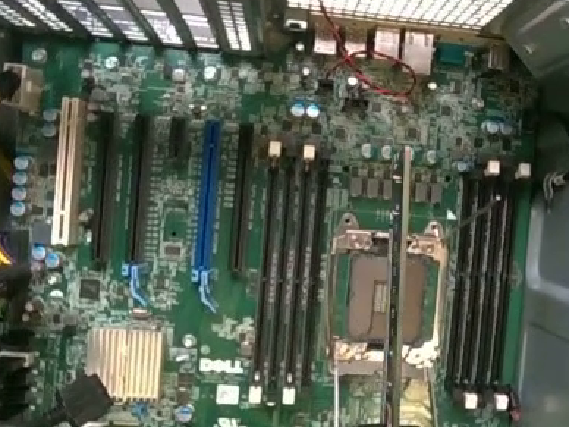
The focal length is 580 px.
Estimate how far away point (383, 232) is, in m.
0.37
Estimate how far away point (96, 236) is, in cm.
34.1
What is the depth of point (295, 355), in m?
0.36
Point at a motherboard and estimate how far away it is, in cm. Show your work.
Location: (206, 197)
Opposite edges: (47, 274), (522, 277)
Size in the image = √((522 - 47)² + (277 - 274)²) = 475 px
Physical size ≈ 29.9 cm
Distance from the camera = focal length × physical size / size in the image = 580 × 29.9 / 475 = 36.5 cm
